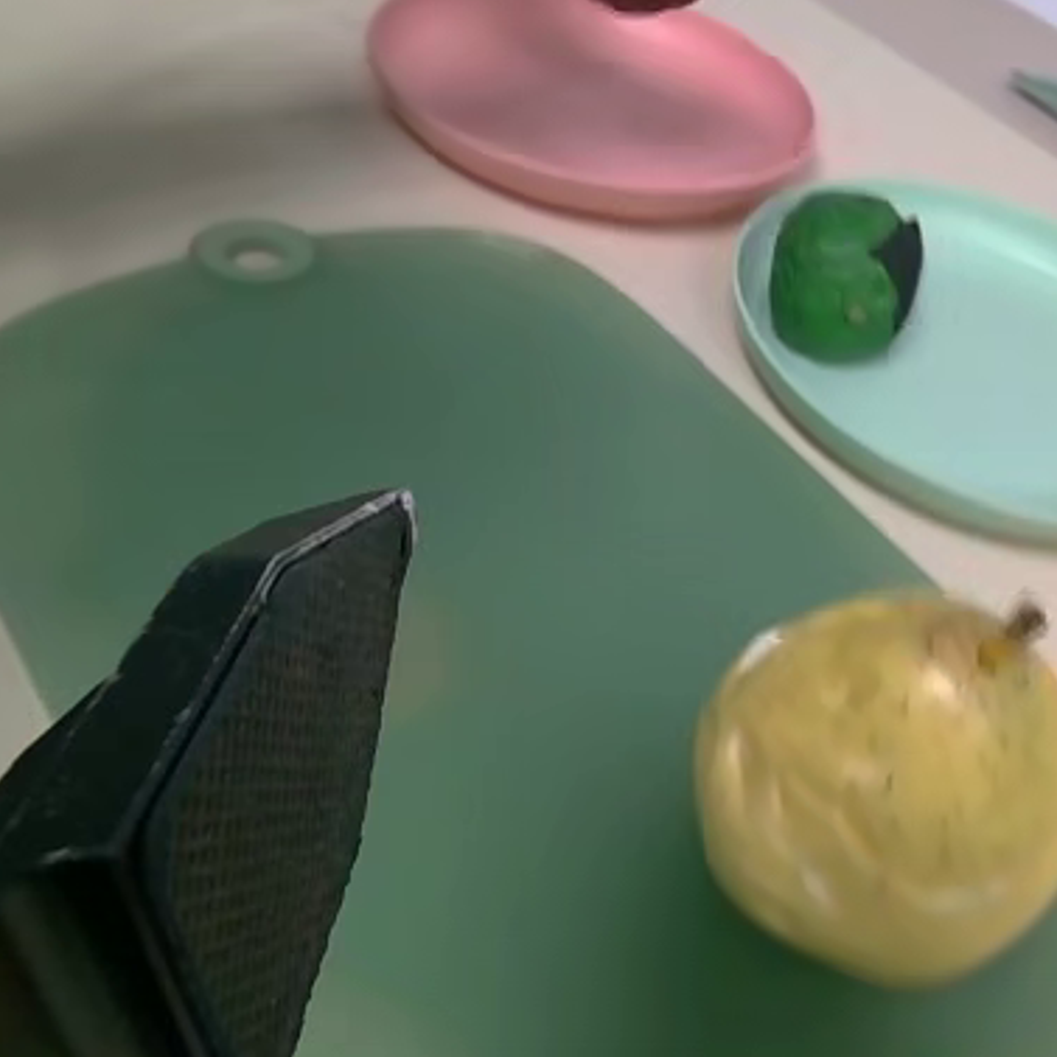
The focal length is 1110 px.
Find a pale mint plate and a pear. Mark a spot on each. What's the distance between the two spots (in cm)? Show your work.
Pale mint plate: pixel (1049, 396), depth ≈ 39.8 cm
Pear: pixel (887, 755), depth ≈ 18.6 cm
Offset across the image ≈ 12.0 cm
Depth offset = 39.8 - 18.6 = 21.2 cm
Straight-line distance = sqrt(offset across the image^2 + depth offset^2) = sqrt(12.0^2 + 21.2^2) = 24.4 cm
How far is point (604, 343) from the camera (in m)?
0.362
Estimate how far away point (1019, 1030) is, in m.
0.226
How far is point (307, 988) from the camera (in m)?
0.074
